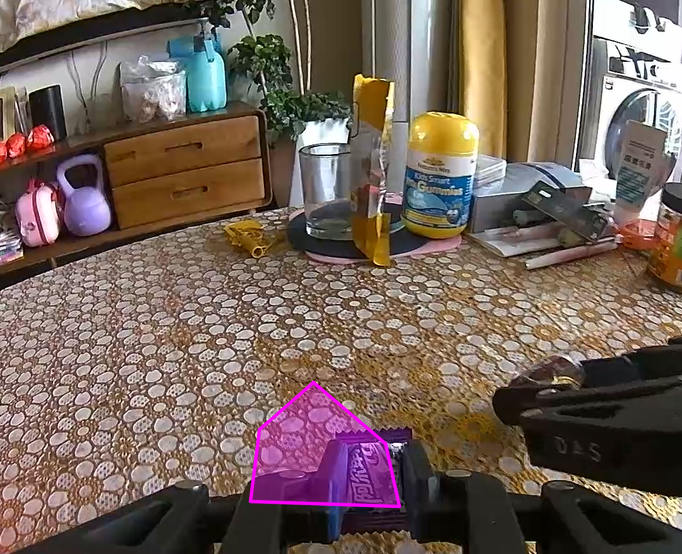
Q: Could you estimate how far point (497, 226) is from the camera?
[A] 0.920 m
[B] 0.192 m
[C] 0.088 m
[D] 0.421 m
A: [D]
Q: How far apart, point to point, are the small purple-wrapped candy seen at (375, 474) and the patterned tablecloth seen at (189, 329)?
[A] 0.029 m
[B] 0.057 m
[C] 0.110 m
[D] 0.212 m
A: [D]
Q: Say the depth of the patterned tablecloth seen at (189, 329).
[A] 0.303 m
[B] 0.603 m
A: [A]
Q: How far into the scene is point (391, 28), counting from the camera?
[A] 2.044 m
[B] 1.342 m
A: [B]
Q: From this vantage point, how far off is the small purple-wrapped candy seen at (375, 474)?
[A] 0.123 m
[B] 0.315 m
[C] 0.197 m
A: [A]
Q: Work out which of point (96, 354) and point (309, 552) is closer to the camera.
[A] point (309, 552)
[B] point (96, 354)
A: [A]
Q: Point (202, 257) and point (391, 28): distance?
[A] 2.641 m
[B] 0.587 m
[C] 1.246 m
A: [C]
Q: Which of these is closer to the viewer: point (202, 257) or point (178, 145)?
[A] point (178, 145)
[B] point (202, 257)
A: [B]
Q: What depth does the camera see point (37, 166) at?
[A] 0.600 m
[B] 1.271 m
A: [B]
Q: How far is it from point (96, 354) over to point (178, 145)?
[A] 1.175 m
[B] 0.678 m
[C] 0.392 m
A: [A]
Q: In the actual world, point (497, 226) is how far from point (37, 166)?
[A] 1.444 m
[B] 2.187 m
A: [A]
